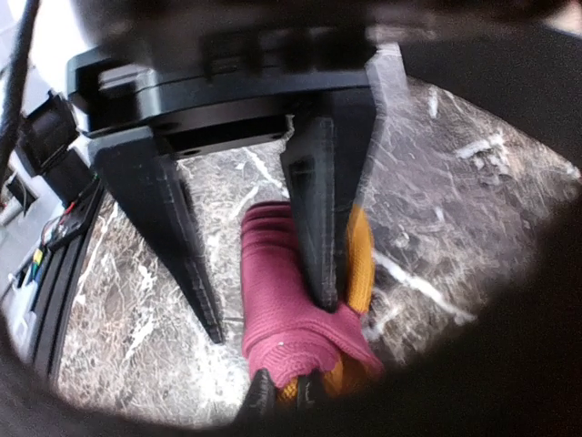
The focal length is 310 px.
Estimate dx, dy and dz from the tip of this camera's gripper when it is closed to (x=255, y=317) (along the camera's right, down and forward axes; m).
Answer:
(-0.010, -0.018, 0.010)

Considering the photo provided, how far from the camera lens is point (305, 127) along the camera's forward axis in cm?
9.9

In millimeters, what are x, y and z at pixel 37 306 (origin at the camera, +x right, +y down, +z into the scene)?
(-236, 84, 228)

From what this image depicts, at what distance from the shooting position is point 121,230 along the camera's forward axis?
26.0 cm

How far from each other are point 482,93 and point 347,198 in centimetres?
17.2

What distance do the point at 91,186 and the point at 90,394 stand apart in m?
0.288

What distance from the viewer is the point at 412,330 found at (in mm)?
110

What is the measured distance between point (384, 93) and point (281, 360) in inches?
9.87

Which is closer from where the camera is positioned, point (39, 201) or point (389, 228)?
point (389, 228)

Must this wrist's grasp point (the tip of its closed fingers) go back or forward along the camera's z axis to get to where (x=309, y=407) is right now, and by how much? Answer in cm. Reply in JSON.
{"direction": "back", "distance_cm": 2.5}

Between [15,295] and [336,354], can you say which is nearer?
[336,354]

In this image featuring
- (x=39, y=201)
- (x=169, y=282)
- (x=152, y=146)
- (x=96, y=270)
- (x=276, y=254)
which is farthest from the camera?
(x=39, y=201)

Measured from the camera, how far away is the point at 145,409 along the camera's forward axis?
0.123 m

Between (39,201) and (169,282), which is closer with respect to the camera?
(169,282)

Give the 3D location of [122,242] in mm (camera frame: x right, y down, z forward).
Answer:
(-137, 20, 243)

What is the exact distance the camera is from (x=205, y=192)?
24.6 centimetres

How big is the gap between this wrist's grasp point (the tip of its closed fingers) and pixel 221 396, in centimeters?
4.4

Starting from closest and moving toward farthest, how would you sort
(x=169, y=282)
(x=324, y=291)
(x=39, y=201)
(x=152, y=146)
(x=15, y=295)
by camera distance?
(x=152, y=146) < (x=324, y=291) < (x=169, y=282) < (x=15, y=295) < (x=39, y=201)

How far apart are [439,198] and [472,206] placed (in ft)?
0.062

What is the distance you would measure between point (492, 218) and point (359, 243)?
0.077m

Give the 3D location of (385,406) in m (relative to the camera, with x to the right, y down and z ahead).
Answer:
(0.036, 0.065, 0.092)

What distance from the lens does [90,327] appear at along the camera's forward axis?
0.594 ft

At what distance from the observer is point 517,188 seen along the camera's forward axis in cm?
13.3

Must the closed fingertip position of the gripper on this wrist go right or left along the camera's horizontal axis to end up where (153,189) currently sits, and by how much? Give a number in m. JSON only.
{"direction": "left", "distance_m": 0.035}

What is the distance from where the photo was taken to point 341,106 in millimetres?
86

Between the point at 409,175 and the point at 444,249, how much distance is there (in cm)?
5.9

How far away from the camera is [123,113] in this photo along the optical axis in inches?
3.31
